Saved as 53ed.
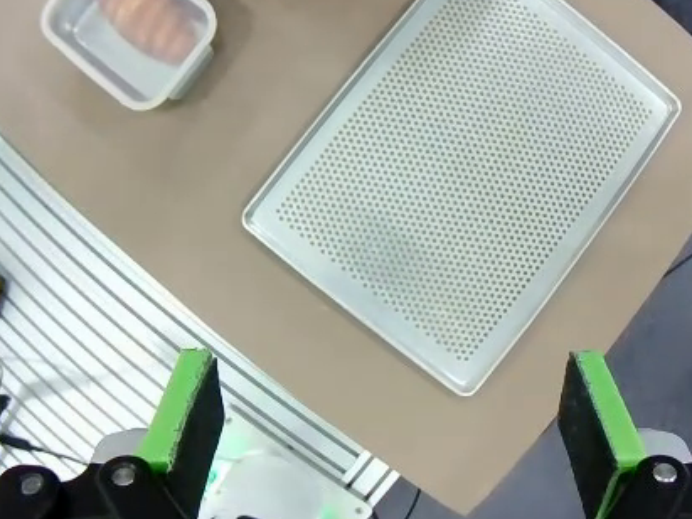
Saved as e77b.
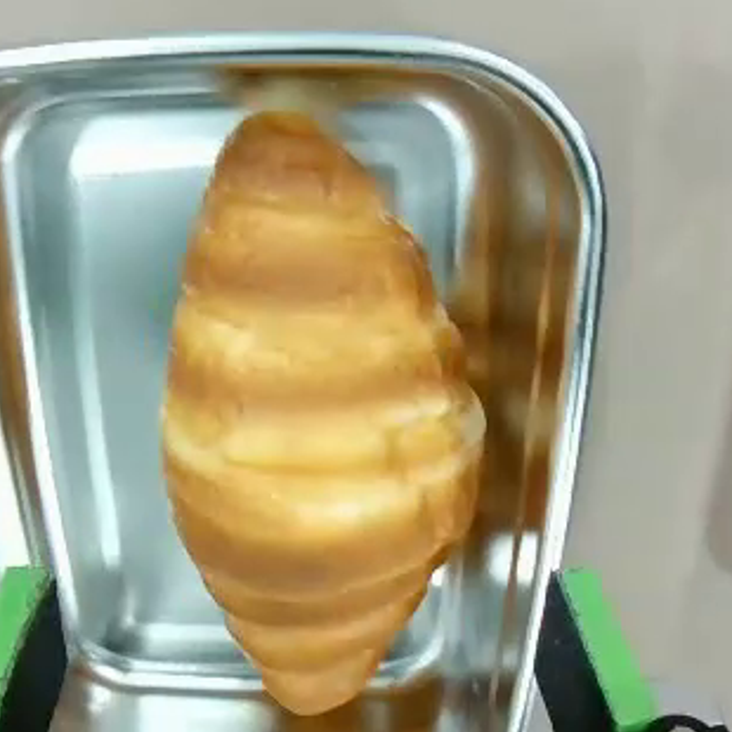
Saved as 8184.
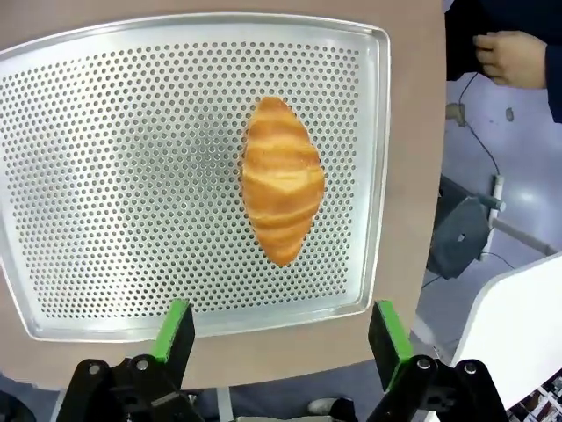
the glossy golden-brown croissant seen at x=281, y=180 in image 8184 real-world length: 0.142 m
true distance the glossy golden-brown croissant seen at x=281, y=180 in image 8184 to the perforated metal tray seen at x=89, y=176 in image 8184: 0.174 m
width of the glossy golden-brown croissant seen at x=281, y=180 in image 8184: 0.067 m
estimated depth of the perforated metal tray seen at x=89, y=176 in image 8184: 0.249 m
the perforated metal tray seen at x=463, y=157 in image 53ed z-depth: 0.634 m
